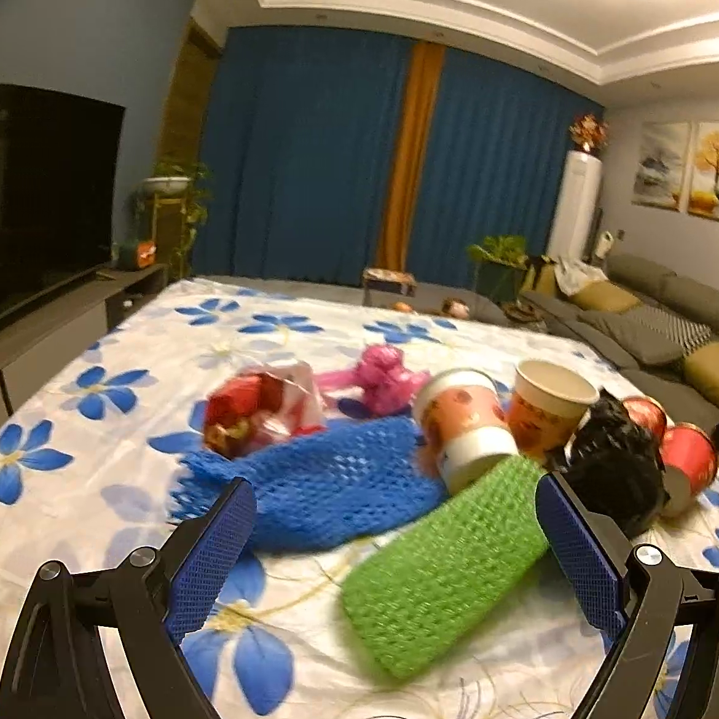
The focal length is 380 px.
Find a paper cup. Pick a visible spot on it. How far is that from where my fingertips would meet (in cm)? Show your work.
Where the fingertips would meet: pixel (396, 478), depth ≈ 13.1 cm
Paper cup: pixel (456, 408), depth ≈ 25.7 cm
Forward = object depth - fingertip depth = 25.7 - 13.1 = 12.6 cm
Right of the fingertips ≈ 4.2 cm
Down from the fingertips ≈ -1.5 cm
Total distance = √(forward² + right² + down²) = √(12.6² + 4.2² + (-1.5)²) = 13.4 cm
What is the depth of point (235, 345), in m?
0.41
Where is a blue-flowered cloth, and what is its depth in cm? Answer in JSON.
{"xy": [115, 466], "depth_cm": 20.4}
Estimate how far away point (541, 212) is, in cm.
310.1
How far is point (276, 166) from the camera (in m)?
2.69
